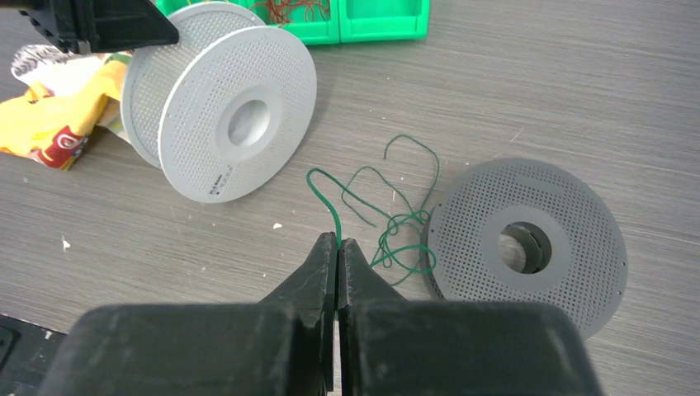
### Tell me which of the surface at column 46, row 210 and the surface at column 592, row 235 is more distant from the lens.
The surface at column 46, row 210

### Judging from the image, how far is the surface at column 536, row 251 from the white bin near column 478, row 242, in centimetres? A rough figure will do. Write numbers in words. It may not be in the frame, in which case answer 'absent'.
absent

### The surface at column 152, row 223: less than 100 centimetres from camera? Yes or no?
Yes

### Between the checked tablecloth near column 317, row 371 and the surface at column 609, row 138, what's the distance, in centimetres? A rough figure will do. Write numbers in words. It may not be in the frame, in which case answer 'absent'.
absent

